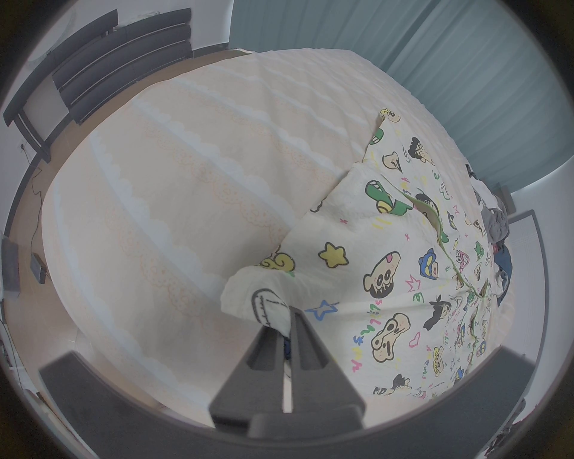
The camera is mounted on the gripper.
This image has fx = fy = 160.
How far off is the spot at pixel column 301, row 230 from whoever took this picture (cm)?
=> About 11.6 centimeters.
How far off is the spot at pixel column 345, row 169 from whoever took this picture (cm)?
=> About 16.0 centimeters.
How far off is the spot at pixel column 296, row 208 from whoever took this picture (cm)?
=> About 12.7 centimeters.
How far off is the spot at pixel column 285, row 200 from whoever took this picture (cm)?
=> About 12.8 centimeters.
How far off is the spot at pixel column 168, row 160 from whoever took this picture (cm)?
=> About 10.9 centimeters.
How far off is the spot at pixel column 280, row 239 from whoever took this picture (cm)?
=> About 11.5 centimeters.
